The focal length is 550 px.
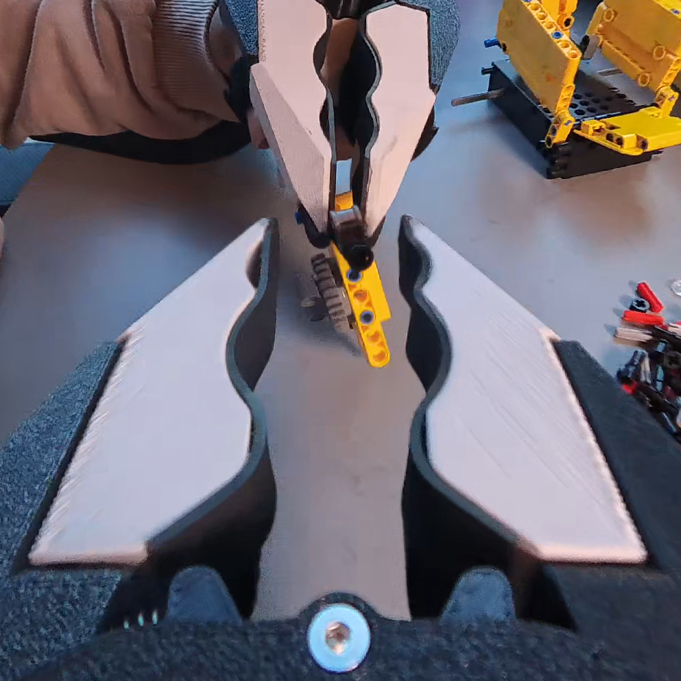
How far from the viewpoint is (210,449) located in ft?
0.252

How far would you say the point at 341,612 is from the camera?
0.061m

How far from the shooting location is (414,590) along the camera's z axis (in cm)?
18.9

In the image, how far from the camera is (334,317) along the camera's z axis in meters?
0.219

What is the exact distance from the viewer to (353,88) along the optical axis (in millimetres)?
216

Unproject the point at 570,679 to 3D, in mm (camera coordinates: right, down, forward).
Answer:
(20, 29, 52)

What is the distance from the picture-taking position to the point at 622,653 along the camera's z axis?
0.189ft

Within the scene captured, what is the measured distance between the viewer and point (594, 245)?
0.278 m

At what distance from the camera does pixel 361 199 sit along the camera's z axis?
0.168 metres

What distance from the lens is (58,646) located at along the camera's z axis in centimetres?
5.8
